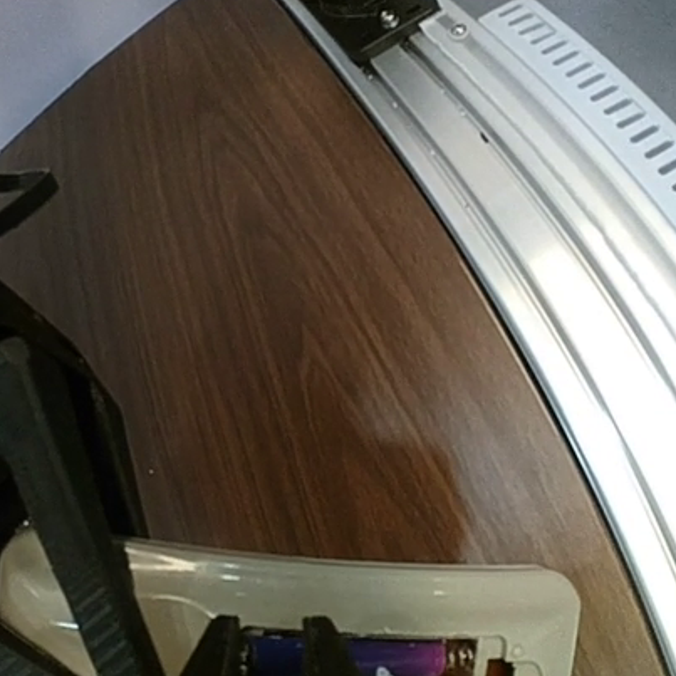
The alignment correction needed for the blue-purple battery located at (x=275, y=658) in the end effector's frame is 0 centimetres right and 1 centimetre down.
